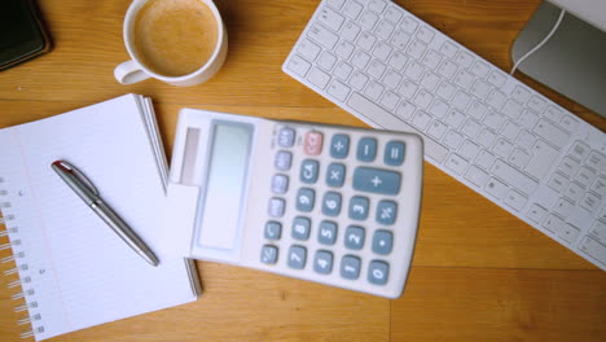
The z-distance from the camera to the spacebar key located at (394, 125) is 17in.
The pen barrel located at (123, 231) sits 17in from the camera.
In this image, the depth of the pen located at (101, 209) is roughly 17in.
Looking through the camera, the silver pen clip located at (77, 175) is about 17in away.
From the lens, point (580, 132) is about 17in away.
